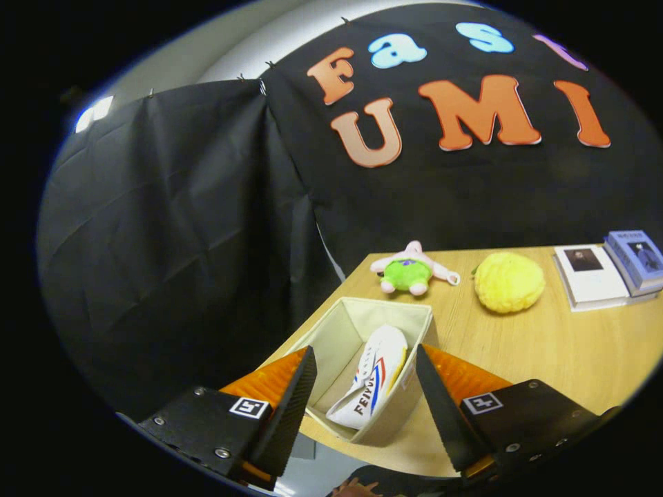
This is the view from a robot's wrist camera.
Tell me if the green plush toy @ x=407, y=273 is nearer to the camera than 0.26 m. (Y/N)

N

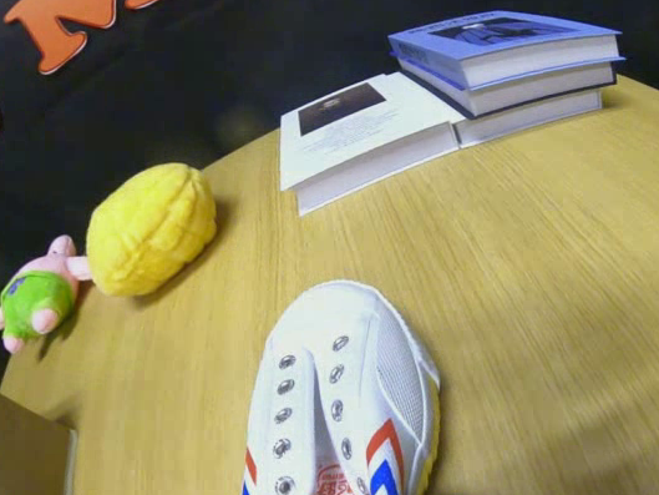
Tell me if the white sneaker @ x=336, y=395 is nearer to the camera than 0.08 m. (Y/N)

N

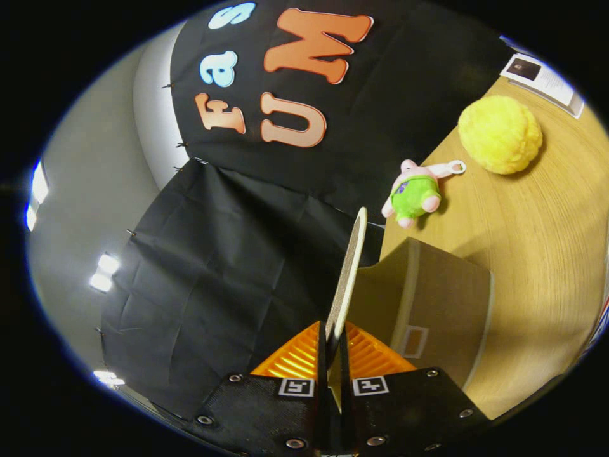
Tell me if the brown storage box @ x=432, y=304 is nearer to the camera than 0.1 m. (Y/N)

N

